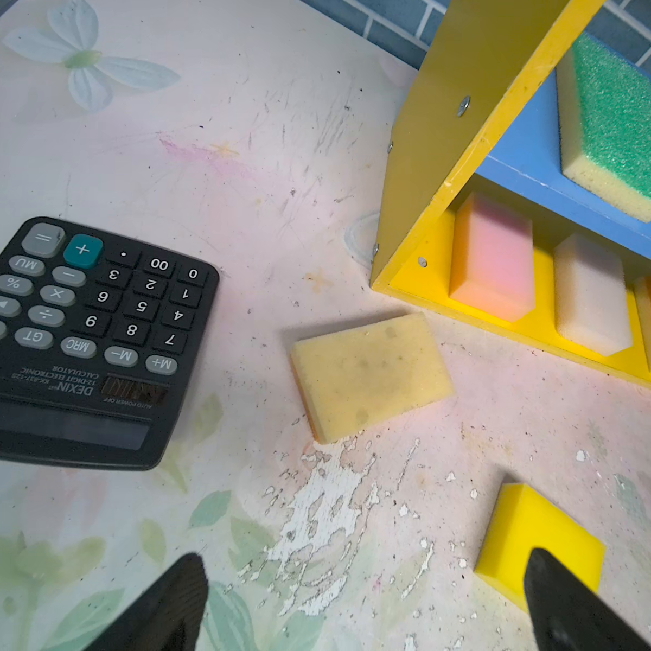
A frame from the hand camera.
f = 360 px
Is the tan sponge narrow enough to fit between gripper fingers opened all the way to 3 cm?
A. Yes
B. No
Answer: B.
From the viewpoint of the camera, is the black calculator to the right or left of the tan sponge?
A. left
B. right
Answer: A.
